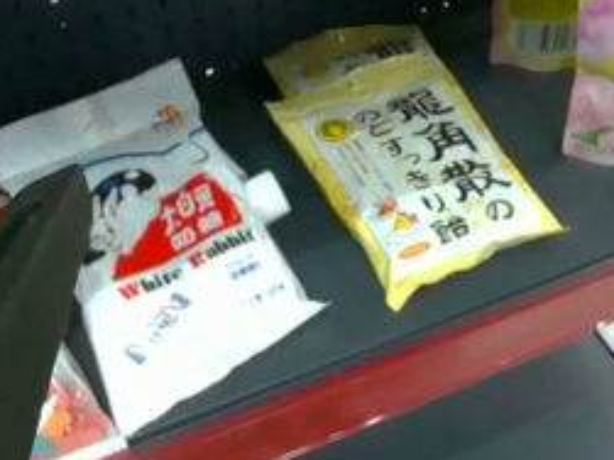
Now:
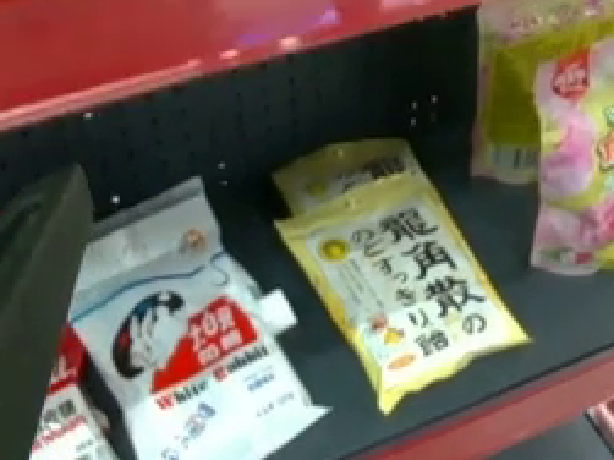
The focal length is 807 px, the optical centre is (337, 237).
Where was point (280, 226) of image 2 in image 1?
[271, 107]
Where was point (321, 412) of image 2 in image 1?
[318, 307]
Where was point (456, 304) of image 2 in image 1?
[477, 189]
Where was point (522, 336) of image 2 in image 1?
[555, 225]
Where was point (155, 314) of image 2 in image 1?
[120, 193]
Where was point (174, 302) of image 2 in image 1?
[144, 180]
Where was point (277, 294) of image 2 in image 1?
[266, 177]
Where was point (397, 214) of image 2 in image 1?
[407, 94]
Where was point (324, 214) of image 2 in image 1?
[322, 95]
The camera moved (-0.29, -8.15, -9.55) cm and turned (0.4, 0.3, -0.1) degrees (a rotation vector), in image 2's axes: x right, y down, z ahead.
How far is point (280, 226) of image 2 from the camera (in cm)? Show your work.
In image 1: (271, 107)
Lens distortion: small
With the camera's turn undone = (271, 107) rotated by (-0.4, -0.3, 0.1) degrees = (267, 113)
Shift in y = 113 - 226 = -113 px
Pixels from centre = 113 - 237 = -124 px
Depth = (focal length * move down - pixels from centre * move ahead) / shift = (807 * (-8.15) - (-124) * (-9.55)) / (-113) = (-6577.05 - 1184.2) / (-113) = -7761.25 / (-113) = 68.7 cm
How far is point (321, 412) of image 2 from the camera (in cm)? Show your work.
In image 1: (318, 307)
Lens distortion: small
With the camera's turn undone = (318, 307) rotated by (-0.4, -0.3, 0.1) degrees = (314, 313)
Shift in y = 313 - 412 = -99 px
Pixels from centre = 313 - 237 = 76 px
Depth = (focal length * move down - pixels from centre * move ahead) / shift = (807 * (-8.15) - 76 * (-9.55)) / (-99) = (-6577.05 - (-725.8)) / (-99) = -5851.25 / (-99) = 59.1 cm
